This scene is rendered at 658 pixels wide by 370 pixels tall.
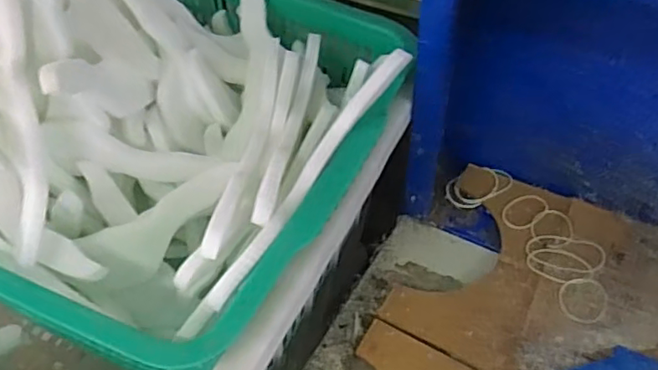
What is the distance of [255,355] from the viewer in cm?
40.1

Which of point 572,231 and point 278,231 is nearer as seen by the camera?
point 278,231

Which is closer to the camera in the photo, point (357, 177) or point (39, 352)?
point (357, 177)

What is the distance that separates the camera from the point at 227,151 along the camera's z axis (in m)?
0.583

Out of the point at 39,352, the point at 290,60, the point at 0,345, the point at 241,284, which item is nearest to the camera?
the point at 241,284

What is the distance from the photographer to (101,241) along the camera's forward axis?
0.520m

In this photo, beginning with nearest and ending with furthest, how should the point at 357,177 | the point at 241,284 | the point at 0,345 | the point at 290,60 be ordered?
the point at 241,284 < the point at 357,177 < the point at 290,60 < the point at 0,345

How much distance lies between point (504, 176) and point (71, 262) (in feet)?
1.568

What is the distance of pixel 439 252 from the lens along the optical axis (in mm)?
639

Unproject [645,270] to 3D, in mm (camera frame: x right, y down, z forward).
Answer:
(324, 88, 600)

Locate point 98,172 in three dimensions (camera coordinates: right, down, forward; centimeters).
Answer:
(-20.6, -1.1, 52.3)

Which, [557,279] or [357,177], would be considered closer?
[357,177]

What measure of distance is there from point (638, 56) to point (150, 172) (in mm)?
452

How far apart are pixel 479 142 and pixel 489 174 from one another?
54mm

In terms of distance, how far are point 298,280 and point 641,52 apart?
14.50 inches

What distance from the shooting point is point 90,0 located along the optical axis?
528 mm

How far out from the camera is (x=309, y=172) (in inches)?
18.57

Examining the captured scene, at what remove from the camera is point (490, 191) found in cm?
68.6

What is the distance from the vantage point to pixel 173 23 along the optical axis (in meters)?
0.595

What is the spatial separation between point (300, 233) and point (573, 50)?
333 mm

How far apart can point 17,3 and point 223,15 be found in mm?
283

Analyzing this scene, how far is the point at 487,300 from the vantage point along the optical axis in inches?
23.15

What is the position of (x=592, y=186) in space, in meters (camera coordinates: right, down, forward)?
(0.290, 0.001, 0.646)
